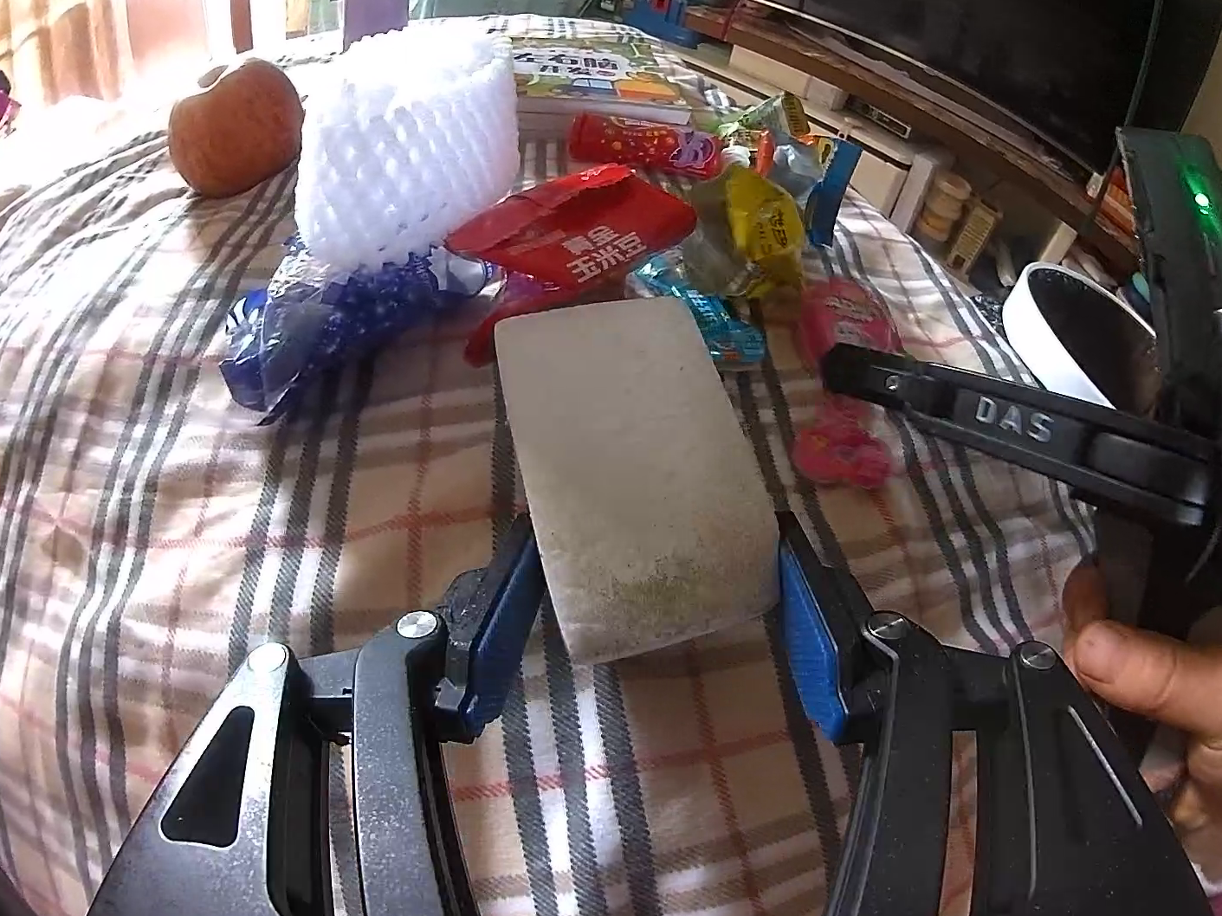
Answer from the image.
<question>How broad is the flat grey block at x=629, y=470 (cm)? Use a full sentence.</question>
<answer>For the flat grey block at x=629, y=470, the width is 4.7 cm.</answer>
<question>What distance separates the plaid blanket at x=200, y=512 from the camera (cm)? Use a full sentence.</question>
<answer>Looking through the camera, the plaid blanket at x=200, y=512 is about 11.9 cm away.</answer>
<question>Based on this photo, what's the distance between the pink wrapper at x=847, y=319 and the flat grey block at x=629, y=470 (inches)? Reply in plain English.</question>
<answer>Straight-line distance, the pink wrapper at x=847, y=319 to the flat grey block at x=629, y=470: 5.7 in.</answer>
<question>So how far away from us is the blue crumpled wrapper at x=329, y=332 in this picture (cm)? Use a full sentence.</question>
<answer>From where the picture was taken, the blue crumpled wrapper at x=329, y=332 is about 13.6 cm away.</answer>
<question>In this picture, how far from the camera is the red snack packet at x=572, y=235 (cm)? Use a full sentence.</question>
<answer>Relative to the camera, the red snack packet at x=572, y=235 sits at a depth of 15.6 cm.</answer>
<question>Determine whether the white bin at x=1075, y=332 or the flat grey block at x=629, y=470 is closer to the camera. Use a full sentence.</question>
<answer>In the comparison between the white bin at x=1075, y=332 and the flat grey block at x=629, y=470, the closer to the camera is the flat grey block.</answer>
